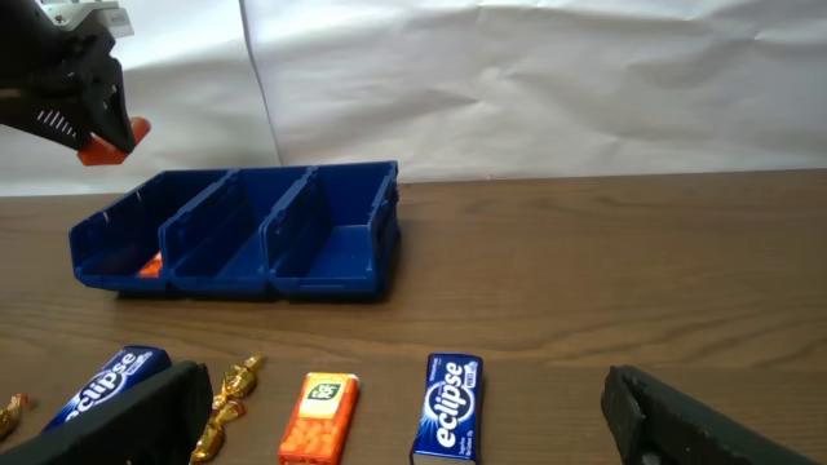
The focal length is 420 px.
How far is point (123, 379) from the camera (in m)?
0.30
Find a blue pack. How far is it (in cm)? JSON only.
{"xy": [446, 441], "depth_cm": 24.2}
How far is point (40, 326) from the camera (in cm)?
40.7
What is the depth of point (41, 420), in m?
0.31
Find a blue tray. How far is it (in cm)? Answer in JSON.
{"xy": [234, 238], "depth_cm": 48.5}
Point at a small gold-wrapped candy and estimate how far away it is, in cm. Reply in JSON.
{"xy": [239, 376], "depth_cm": 31.5}
